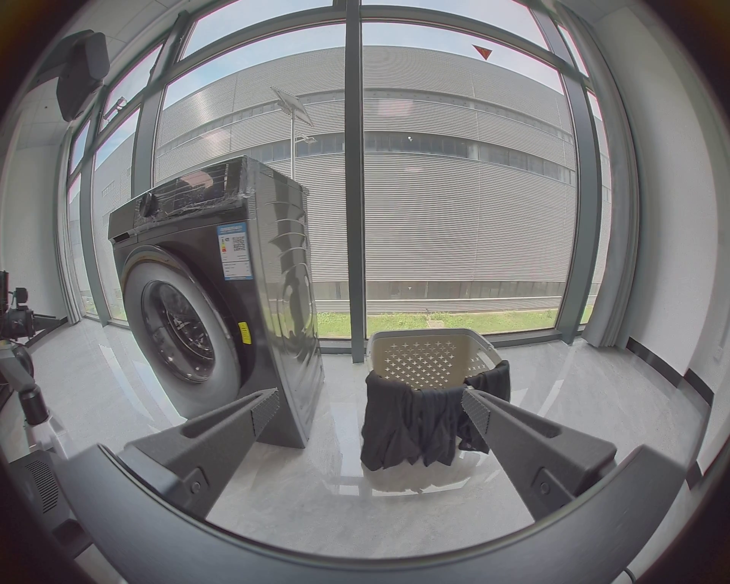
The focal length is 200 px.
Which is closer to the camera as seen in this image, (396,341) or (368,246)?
(396,341)

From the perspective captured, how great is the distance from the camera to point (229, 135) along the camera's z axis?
0.772 meters

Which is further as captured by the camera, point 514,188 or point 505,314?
point 505,314

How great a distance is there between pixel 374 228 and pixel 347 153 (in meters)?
0.372

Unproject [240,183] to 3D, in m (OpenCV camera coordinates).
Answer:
(-0.221, -0.193, 0.286)

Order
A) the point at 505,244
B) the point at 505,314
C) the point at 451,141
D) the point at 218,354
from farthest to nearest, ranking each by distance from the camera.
the point at 505,314 > the point at 505,244 > the point at 451,141 > the point at 218,354

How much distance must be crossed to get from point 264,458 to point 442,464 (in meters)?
0.581

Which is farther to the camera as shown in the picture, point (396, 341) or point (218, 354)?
point (396, 341)

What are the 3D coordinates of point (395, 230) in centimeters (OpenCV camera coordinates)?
(14.7, -30.4, 94.8)

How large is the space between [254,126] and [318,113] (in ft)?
1.160

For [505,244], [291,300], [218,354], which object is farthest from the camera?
[505,244]

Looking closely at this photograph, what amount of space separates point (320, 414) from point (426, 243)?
3.026 feet

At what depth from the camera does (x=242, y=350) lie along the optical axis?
1.285ft

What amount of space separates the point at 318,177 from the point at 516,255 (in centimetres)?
116.2

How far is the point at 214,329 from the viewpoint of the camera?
0.341 metres

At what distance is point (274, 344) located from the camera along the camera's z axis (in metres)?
0.414

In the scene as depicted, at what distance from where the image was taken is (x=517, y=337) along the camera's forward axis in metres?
1.083

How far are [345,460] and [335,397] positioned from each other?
294 millimetres

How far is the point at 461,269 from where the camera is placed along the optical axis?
1.007m

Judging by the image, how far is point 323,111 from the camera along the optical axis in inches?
29.77

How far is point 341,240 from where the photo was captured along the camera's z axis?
96.0cm

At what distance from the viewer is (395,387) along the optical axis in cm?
41.1

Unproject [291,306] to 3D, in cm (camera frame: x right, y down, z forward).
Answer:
(-20.4, 3.9, 52.2)
